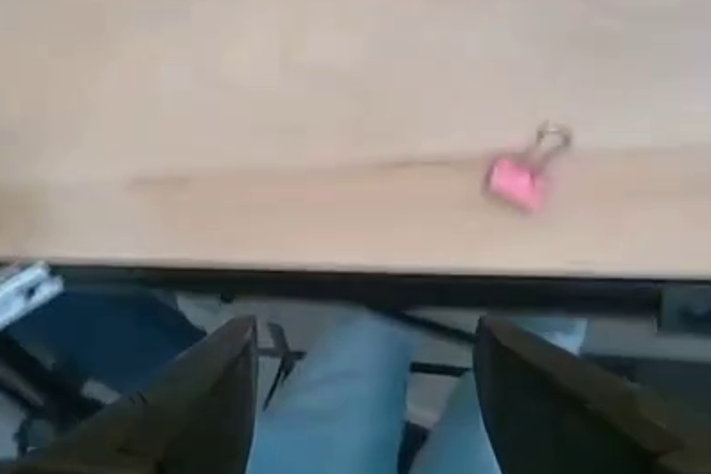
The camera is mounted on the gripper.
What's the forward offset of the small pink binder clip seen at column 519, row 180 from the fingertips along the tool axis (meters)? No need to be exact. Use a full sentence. In the pointing direction, the distance still to close between the jaws and the small pink binder clip seen at column 519, row 180 is 0.07 meters.
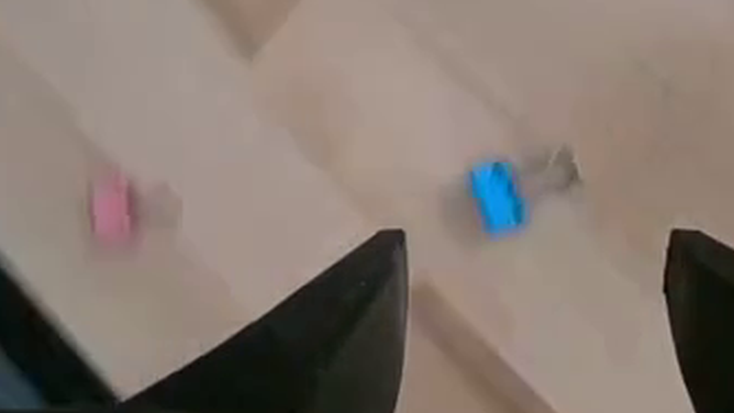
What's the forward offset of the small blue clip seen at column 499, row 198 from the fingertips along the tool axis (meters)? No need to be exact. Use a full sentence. In the pointing direction, the distance still to close between the jaws and the small blue clip seen at column 499, row 198 is 0.05 meters.
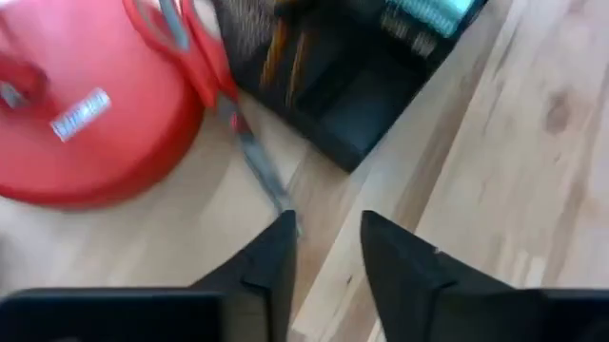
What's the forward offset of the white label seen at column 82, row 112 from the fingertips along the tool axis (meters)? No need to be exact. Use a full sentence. In the pointing direction, the distance still to close between the jaws and the white label seen at column 82, row 112 is 0.08 meters.
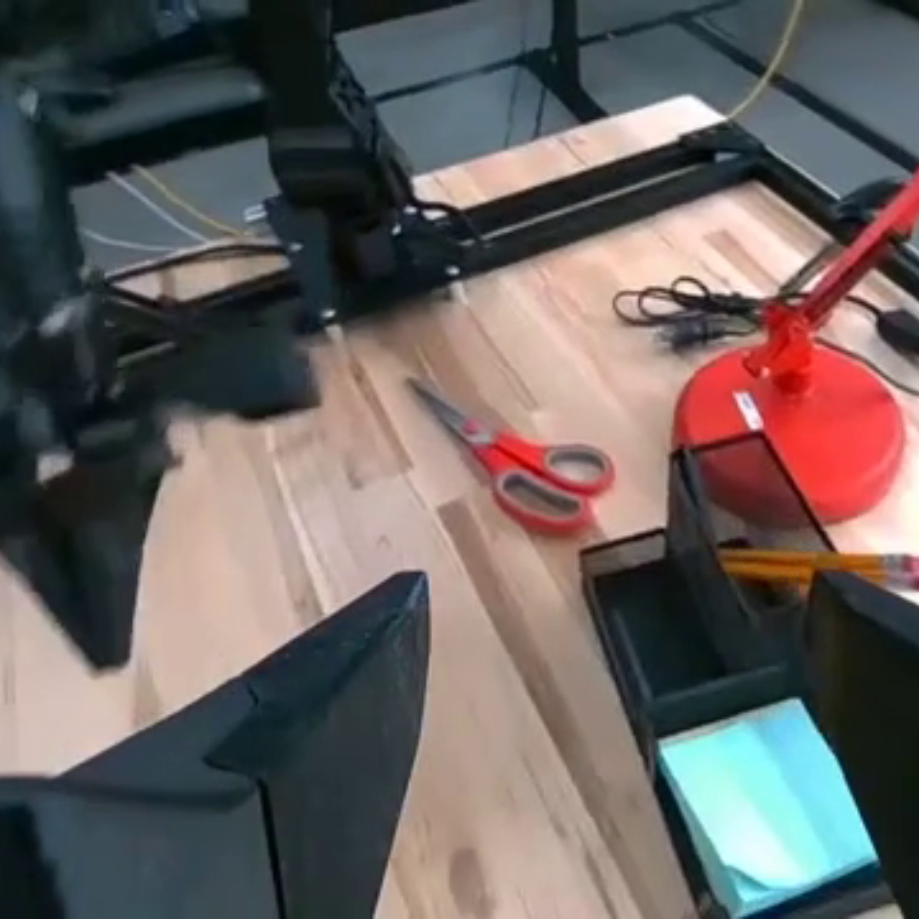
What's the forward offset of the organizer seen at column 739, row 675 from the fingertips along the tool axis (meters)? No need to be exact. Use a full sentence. In the pointing direction, the distance still to close between the jaws and the organizer seen at column 739, row 675 is 0.24 meters.
